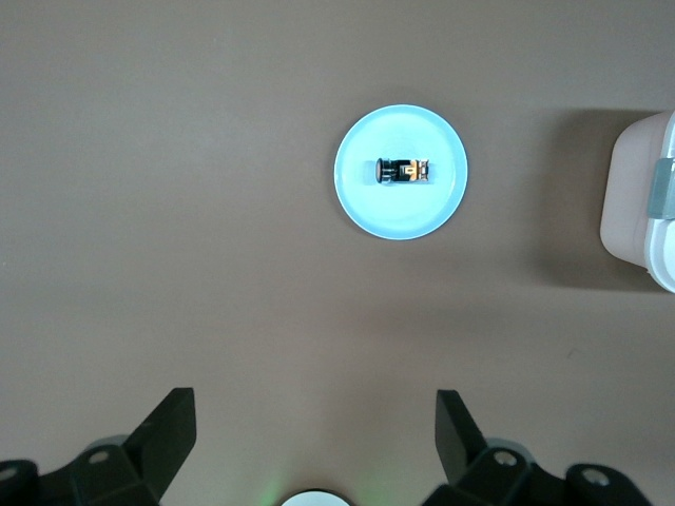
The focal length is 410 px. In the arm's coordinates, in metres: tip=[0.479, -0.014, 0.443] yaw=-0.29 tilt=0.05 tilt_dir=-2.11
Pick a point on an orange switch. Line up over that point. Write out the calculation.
Orange switch: at (403, 170)
Where the gripper would land: (337, 258)
Offset right in the image ≈ 0.091 m
Offset up in the image ≈ 0.124 m
Image right, in the arm's axes = (cos(yaw), sin(yaw)) = (cos(-0.29), sin(-0.29)) = (0.958, -0.286)
Image up, in the arm's axes = (-sin(yaw), cos(yaw)) = (0.286, 0.958)
Move = offset right * image right + offset up * image up = 0.091 * (0.958, -0.286) + 0.124 * (0.286, 0.958) = (0.123, 0.093) m
Goal = tip + move = (0.479, -0.014) + (0.123, 0.093) = (0.602, 0.079) m
Length of the move = sqrt(0.123^2 + 0.093^2) = 0.154 m
Lined up before the move (within 0.02 m)? 0.154 >= 0.02, so no
